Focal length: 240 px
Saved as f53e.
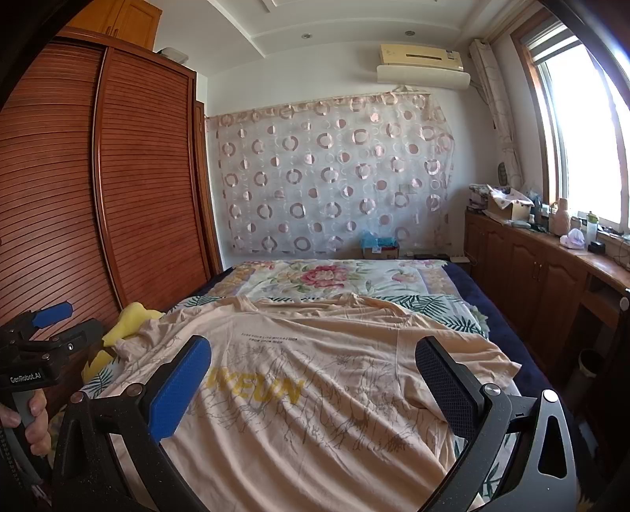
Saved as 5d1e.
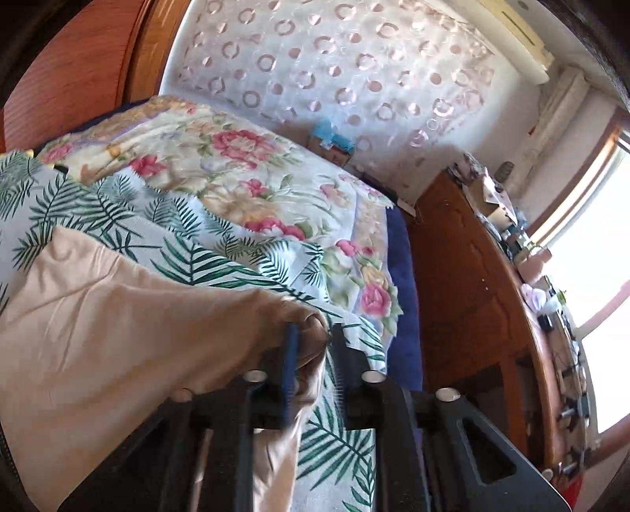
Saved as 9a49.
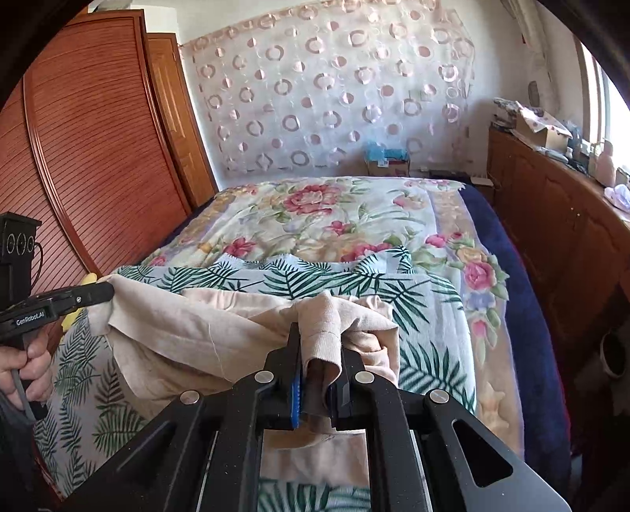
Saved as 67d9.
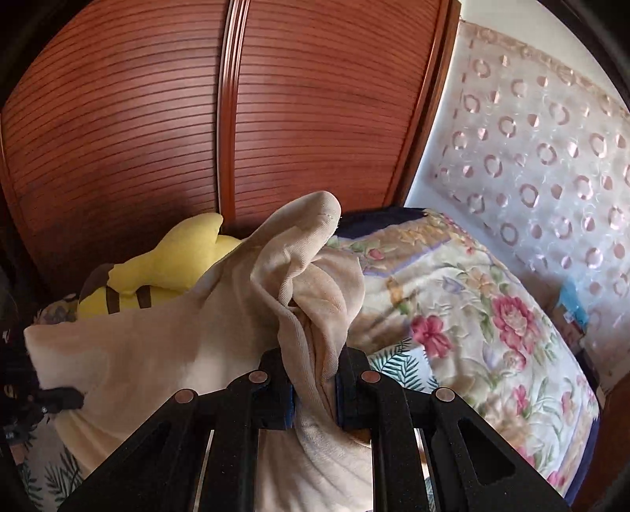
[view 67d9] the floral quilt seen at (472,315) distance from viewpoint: 67 centimeters
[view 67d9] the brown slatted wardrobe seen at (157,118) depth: 37 centimeters
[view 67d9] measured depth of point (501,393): 48 centimeters
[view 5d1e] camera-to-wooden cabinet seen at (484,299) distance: 102 centimeters
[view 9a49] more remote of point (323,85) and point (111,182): point (323,85)
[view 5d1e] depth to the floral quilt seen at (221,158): 81 centimeters
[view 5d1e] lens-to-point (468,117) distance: 130 centimeters
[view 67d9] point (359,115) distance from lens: 62 centimeters
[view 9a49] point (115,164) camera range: 72 centimeters
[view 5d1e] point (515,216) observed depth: 117 centimeters
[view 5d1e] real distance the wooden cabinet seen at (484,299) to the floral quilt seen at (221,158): 137 centimeters
